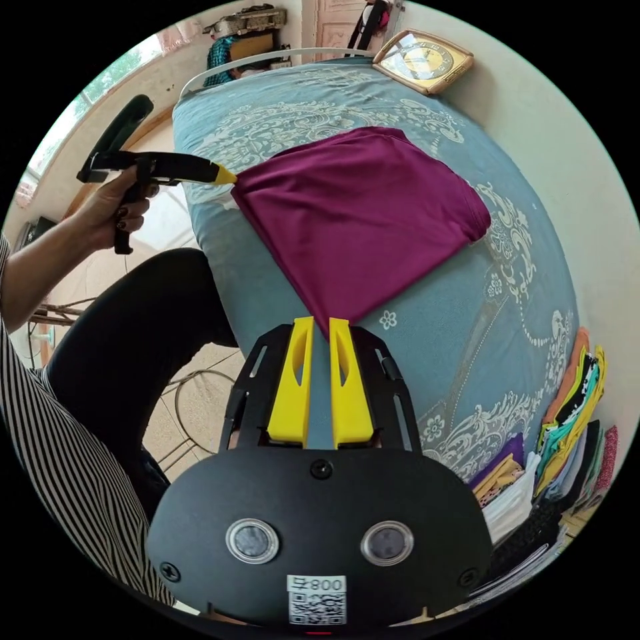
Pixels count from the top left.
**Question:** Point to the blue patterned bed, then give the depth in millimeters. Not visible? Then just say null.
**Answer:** (427, 333), 250 millimetres

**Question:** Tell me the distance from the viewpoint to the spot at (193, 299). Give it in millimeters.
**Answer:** 229

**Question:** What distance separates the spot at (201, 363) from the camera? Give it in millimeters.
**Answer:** 878

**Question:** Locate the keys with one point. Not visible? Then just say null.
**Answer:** null

